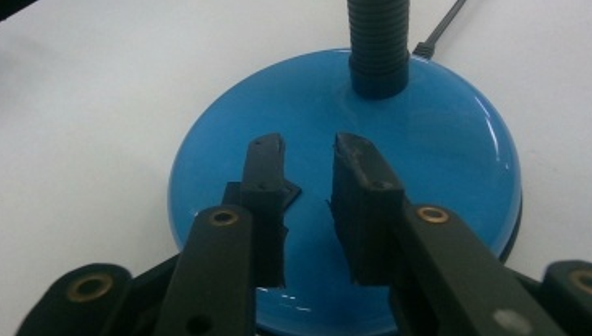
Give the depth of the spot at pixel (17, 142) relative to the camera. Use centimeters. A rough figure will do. Approximately 23 cm
